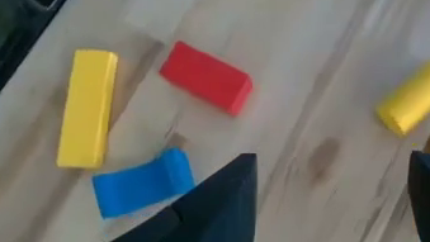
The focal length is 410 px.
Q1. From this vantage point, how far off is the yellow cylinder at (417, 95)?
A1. 279 millimetres

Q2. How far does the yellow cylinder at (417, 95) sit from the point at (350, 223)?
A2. 109 millimetres

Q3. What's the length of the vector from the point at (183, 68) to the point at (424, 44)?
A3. 195 millimetres

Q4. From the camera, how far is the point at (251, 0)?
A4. 342 millimetres

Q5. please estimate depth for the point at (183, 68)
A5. 312 millimetres

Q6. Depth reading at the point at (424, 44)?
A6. 311 millimetres

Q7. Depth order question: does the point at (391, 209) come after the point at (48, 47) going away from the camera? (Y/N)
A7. N

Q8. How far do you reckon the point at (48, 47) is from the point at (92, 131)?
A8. 86 millimetres

